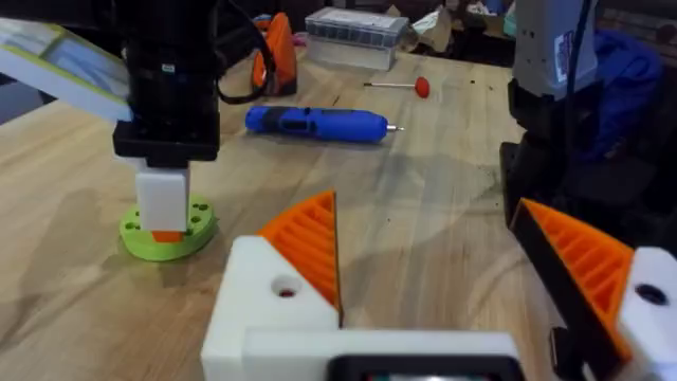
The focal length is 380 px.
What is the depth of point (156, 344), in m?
0.298
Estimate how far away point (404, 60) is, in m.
0.882
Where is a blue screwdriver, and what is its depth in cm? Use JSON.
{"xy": [358, 126], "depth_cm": 53.8}
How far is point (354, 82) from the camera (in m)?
0.762
